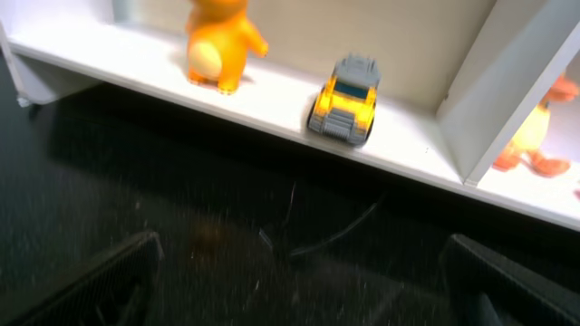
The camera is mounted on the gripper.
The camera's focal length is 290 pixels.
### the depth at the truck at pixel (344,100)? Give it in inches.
~10.7 inches.

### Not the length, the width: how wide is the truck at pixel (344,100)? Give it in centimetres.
~5.4 centimetres.

